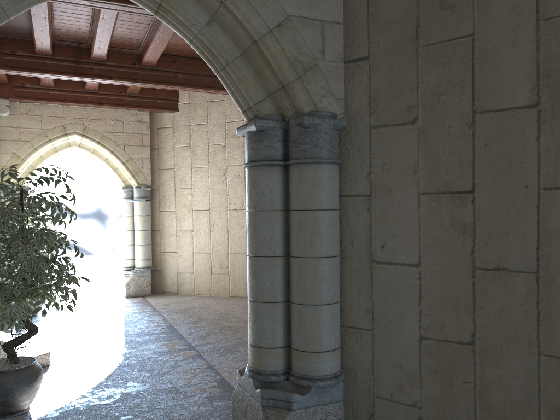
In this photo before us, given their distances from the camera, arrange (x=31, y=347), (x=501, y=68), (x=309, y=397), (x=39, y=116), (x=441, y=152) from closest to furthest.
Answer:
(x=501, y=68) → (x=441, y=152) → (x=309, y=397) → (x=31, y=347) → (x=39, y=116)

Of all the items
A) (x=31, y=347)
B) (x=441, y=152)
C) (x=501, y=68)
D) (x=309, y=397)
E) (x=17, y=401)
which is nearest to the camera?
(x=501, y=68)

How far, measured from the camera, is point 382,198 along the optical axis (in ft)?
7.83

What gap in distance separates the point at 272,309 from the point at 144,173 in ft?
19.0

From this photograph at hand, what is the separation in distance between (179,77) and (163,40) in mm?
1058

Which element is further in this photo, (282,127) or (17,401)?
(17,401)

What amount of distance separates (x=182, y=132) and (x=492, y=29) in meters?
6.22

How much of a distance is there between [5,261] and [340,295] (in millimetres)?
2302

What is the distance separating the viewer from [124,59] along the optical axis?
5.96 meters

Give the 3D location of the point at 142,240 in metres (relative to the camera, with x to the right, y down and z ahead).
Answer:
(-2.18, 0.13, 7.66)

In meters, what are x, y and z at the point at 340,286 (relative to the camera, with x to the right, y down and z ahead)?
(0.32, 0.29, 2.55)

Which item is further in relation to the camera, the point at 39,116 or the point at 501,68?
the point at 39,116

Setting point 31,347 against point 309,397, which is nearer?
point 309,397

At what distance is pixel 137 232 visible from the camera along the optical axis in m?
7.66

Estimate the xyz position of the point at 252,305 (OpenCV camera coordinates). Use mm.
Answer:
(-142, 378, 2495)

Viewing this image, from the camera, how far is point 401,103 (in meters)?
2.31

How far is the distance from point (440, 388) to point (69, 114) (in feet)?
22.2

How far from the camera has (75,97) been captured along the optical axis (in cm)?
712

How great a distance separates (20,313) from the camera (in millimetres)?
3026

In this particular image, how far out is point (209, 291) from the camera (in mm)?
7663

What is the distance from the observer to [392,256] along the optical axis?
2364 mm

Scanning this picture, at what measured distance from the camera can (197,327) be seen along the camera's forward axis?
18.1ft

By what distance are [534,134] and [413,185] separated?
1.78ft
